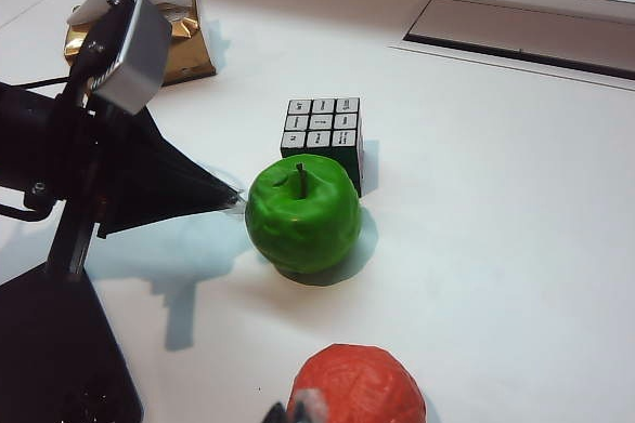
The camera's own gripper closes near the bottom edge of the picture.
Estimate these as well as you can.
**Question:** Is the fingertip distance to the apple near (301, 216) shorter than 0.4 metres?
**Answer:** Yes

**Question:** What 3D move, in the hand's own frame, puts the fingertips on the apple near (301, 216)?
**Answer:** 0.018 metres left; 0.077 metres down; 0.200 metres forward

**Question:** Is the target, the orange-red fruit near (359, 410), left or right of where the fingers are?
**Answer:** Right

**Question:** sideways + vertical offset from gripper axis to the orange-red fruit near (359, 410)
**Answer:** 0.017 metres right; 0.113 metres down

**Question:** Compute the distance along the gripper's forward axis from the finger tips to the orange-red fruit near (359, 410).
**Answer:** 0.087 metres

